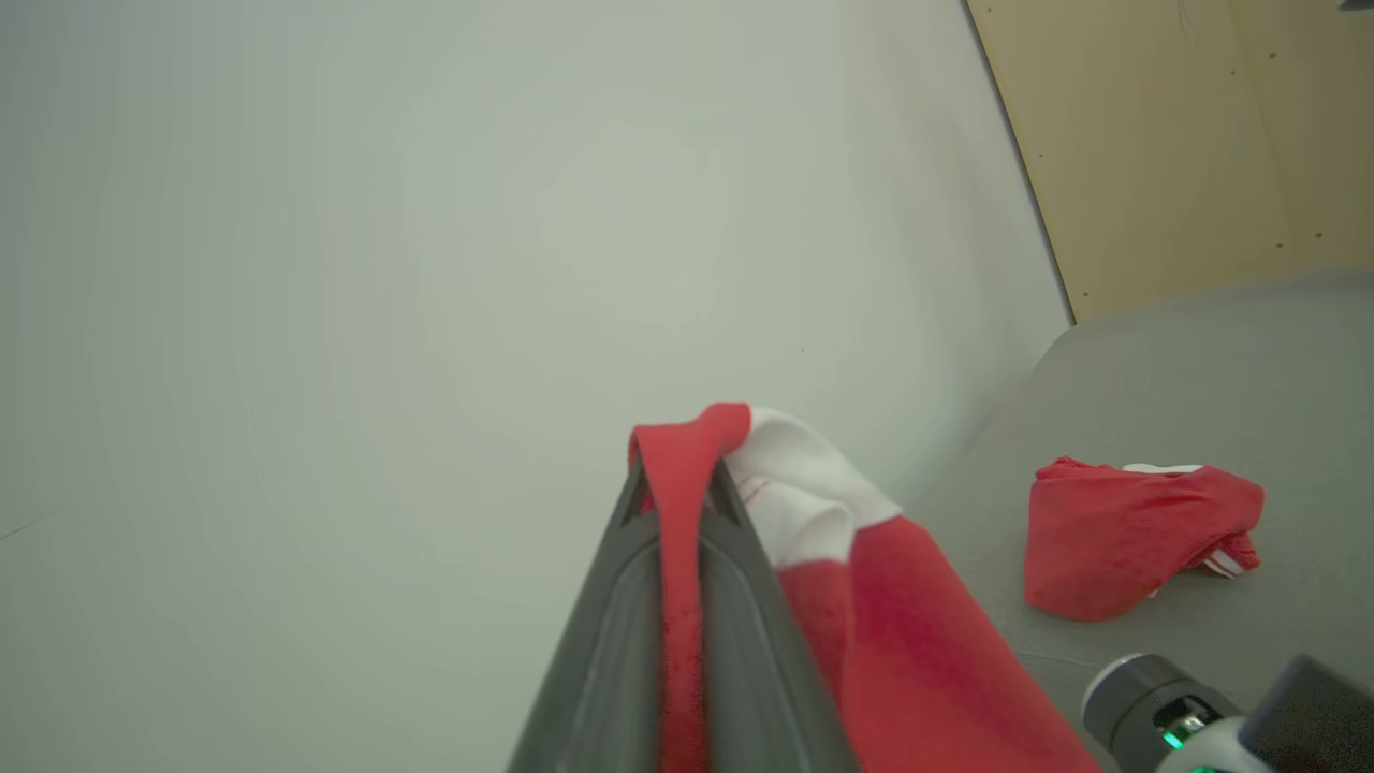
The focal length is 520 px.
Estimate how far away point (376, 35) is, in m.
0.644
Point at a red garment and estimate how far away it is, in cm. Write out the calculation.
Pixel: (1128, 527)
Edge pixels: (1139, 602), (1147, 474)
Size in pixels = sqrt((1147 - 1139)**2 + (602 - 474)**2) = 128 px
Physical size ~ 11.6 cm
Depth = focal length * physical size / size in pixels = 520 * 11.6 / 128 = 47.1 cm
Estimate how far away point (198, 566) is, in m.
0.512
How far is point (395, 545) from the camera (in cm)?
61.4
